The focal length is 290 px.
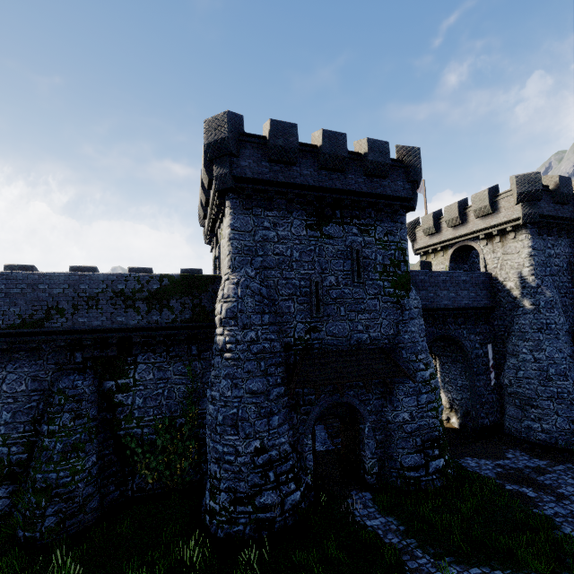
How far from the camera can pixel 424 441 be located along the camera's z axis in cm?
1393

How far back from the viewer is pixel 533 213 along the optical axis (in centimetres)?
1883

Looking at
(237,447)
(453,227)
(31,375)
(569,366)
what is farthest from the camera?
(453,227)

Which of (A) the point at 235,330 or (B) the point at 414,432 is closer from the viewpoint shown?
(A) the point at 235,330

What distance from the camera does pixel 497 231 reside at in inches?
822

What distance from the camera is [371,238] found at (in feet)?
49.5

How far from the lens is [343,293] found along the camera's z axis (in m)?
14.2

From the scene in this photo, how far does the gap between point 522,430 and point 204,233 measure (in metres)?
25.7

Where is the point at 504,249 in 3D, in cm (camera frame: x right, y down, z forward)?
(1570, -269, 2072)

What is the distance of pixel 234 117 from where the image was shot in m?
12.6

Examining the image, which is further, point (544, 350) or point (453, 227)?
point (453, 227)

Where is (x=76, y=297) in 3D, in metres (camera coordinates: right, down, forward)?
(-9.43, 0.46, 12.87)

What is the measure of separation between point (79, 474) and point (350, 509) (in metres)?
11.0

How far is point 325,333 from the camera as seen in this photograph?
1368cm

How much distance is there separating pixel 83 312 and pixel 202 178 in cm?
886

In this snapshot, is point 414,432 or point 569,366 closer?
point 414,432

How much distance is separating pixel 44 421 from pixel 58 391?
1.30 metres

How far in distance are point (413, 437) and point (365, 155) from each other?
46.1 ft

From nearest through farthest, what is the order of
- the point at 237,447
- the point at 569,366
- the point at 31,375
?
the point at 237,447, the point at 31,375, the point at 569,366

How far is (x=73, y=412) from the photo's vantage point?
39.2 feet

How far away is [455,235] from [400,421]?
1715 cm

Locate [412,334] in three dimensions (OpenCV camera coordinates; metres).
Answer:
(6.54, 2.46, 14.99)

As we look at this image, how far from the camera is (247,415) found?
1112 centimetres
